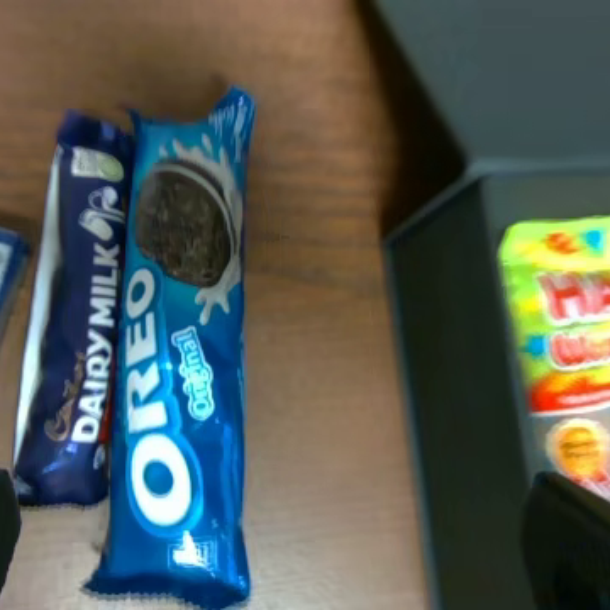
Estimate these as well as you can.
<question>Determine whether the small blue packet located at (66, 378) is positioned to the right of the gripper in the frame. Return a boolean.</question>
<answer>False</answer>
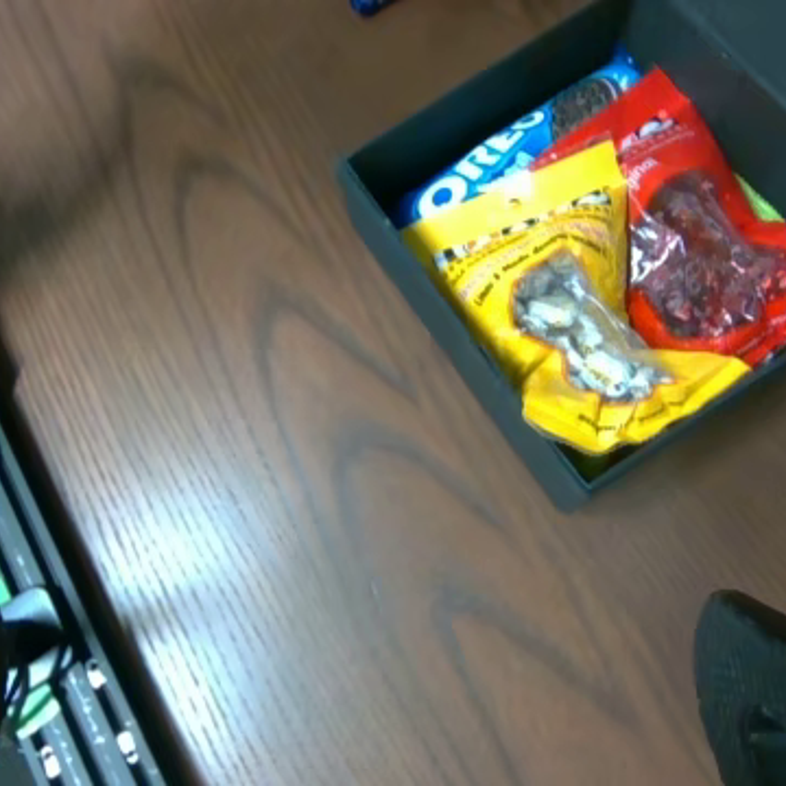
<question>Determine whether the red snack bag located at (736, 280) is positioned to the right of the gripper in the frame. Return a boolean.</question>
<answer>True</answer>
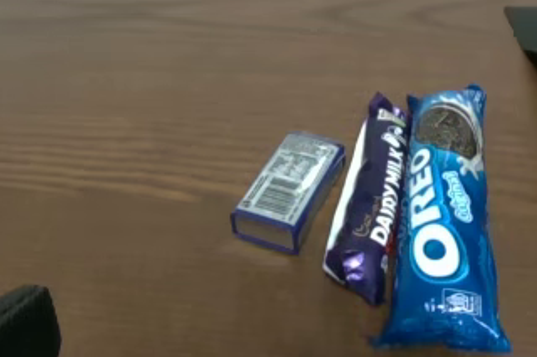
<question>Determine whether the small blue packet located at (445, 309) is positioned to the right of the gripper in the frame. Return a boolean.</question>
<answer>True</answer>
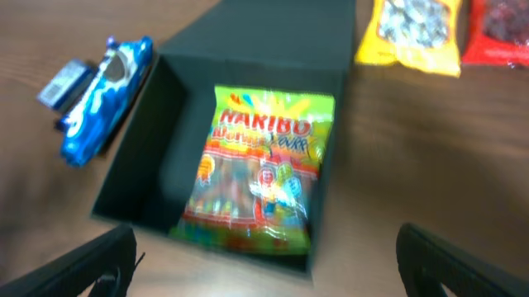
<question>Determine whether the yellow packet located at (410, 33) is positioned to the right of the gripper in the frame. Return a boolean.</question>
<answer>True</answer>
